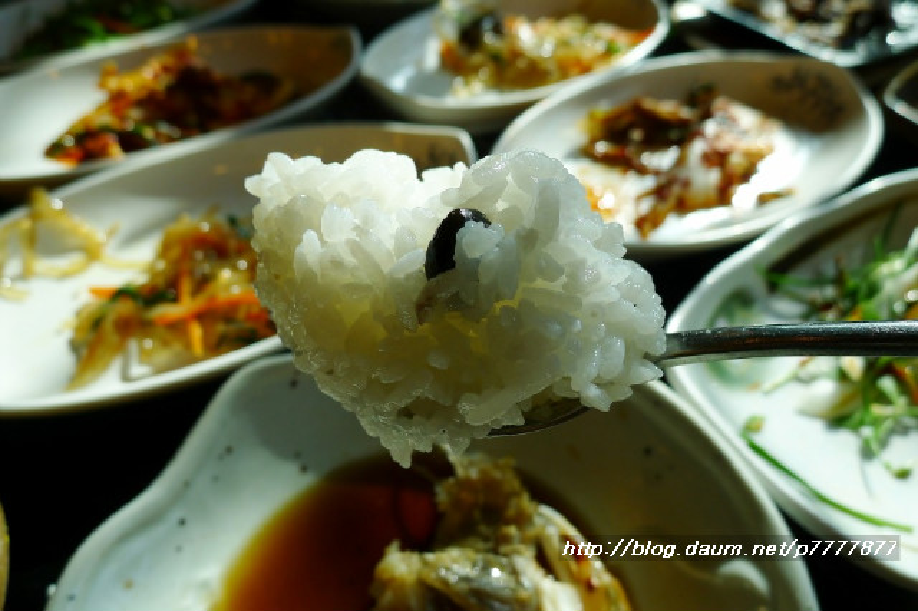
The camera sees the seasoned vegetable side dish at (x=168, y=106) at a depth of 398 millimetres.
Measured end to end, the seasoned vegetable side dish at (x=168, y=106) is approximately 99 millimetres.
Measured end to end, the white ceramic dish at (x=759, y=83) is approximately 132 millimetres.
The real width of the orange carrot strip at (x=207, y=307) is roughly 3 millimetres.
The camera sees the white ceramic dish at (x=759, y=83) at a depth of 371 millimetres.
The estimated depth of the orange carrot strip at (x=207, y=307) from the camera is 297 millimetres.
